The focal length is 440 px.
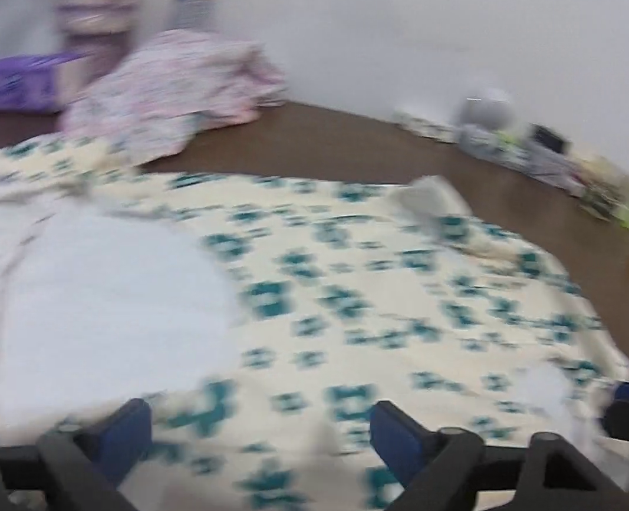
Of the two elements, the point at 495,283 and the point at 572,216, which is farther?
the point at 572,216

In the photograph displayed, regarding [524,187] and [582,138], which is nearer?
[524,187]

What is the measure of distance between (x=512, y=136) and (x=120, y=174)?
763 mm

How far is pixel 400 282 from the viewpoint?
309mm

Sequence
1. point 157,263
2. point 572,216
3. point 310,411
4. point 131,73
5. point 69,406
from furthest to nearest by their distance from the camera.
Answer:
point 572,216 > point 131,73 > point 157,263 > point 310,411 > point 69,406

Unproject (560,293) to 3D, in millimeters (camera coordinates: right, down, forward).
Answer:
(219, 27, 344)

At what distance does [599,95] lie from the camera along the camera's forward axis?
76.8cm

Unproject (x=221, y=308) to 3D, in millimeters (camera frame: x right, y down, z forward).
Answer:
(-53, 31, 250)

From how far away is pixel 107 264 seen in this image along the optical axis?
256 millimetres

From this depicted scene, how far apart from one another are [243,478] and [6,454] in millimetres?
113

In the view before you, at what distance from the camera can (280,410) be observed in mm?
195

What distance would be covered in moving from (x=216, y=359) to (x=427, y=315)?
0.482ft

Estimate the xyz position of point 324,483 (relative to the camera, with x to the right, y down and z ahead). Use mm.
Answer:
(6, 98, 173)

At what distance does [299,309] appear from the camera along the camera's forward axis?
26.0cm

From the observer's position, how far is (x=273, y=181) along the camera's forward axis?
380 mm

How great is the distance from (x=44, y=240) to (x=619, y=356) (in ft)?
1.483

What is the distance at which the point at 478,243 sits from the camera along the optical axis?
0.380 metres

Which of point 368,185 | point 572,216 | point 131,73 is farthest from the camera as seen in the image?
point 572,216

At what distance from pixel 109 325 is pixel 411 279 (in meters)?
0.205

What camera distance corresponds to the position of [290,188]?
1.258ft

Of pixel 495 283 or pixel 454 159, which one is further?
pixel 454 159

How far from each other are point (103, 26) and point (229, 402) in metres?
0.597

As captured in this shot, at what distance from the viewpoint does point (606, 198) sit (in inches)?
27.69
